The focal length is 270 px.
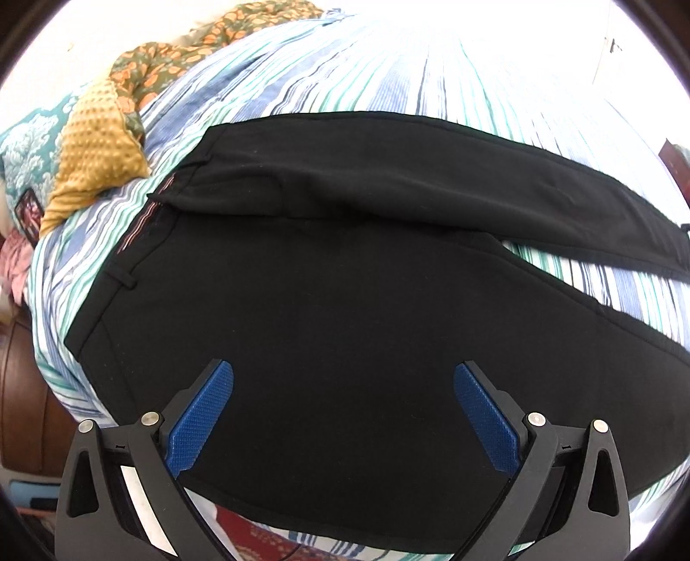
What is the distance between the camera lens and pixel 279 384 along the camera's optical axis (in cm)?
14.3

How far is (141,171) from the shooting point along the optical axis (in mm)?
280

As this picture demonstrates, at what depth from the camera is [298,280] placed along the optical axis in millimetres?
179

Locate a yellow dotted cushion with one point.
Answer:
(99,143)

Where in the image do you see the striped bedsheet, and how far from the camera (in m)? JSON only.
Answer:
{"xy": [345, 73], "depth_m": 0.365}

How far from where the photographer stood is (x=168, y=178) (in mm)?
255

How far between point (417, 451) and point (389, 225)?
156mm

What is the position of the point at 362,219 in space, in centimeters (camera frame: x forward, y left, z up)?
(20.1, -1.6, 5.1)

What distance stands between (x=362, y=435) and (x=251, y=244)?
6.14 inches

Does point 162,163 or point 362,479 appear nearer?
point 362,479

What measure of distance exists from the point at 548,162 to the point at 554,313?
0.235 meters

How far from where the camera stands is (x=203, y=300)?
0.174 metres

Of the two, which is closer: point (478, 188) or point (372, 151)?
point (478, 188)

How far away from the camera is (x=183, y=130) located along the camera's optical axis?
1.098ft

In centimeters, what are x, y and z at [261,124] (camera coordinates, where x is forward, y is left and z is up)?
(29.4, 10.7, 21.4)

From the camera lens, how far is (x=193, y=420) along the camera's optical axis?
0.070m

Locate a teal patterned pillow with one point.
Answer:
(26, 151)

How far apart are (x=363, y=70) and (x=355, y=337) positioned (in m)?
0.479

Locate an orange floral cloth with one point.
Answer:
[172,56]

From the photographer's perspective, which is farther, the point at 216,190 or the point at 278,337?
the point at 216,190

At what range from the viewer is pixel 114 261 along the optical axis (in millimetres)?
193
